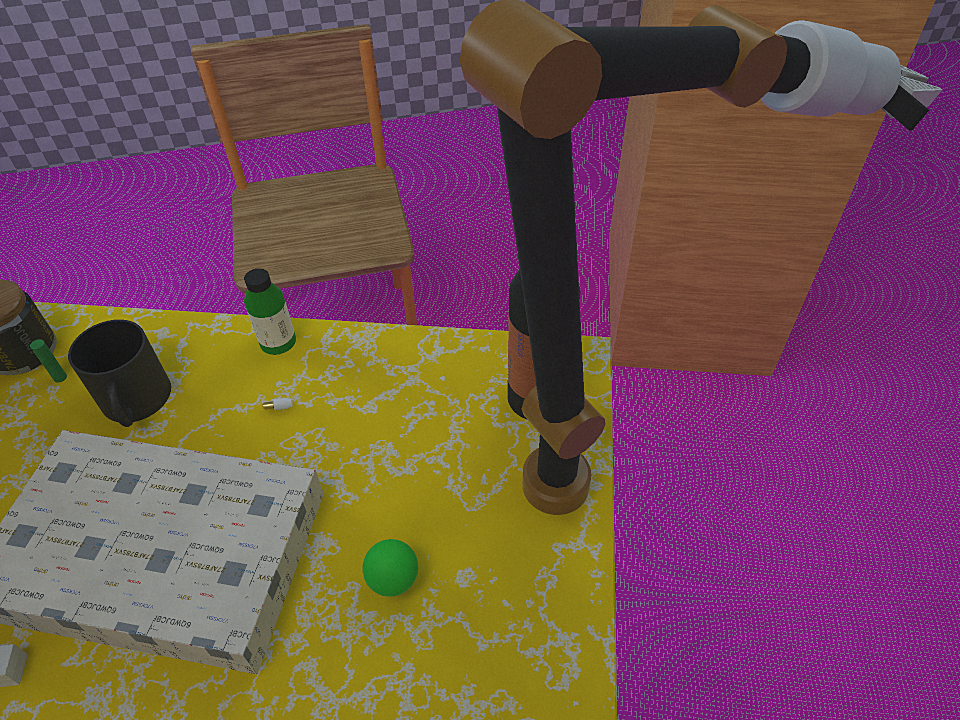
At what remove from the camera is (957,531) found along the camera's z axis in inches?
72.48

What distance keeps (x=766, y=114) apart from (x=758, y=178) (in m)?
0.159

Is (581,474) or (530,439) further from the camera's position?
(530,439)

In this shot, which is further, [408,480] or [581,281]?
[581,281]

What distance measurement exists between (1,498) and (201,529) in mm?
277

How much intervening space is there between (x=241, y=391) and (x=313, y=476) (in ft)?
0.681

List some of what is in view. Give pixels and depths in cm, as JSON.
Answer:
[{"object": "cylinder", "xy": [48, 360], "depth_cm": 94.3}, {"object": "box", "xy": [155, 548], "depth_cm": 76.1}]

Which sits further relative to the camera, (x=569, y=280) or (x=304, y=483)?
(x=304, y=483)

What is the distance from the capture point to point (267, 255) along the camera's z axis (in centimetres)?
185.6

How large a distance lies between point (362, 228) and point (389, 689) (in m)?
1.379

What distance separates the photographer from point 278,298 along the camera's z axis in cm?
94.3

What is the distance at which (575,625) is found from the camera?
755mm

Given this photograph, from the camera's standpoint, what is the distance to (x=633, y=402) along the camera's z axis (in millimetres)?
2115

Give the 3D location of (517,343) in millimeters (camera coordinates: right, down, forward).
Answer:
(41, -18, 830)

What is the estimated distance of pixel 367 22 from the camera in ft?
9.058

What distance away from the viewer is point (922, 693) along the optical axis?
159.9cm

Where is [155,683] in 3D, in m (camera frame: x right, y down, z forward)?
(-0.313, 0.312, 0.726)

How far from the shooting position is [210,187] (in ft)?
9.190
